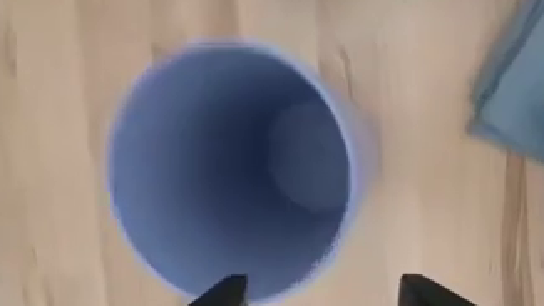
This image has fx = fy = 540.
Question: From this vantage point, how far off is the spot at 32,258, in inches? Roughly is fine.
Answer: roughly 13 inches

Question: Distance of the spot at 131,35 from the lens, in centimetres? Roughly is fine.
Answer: roughly 31 centimetres

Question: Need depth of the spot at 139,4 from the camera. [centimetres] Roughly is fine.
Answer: roughly 30 centimetres

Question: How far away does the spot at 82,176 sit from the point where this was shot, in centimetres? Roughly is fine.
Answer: roughly 32 centimetres

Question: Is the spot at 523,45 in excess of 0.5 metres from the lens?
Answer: no

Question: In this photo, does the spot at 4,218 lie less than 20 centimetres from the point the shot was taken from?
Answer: no

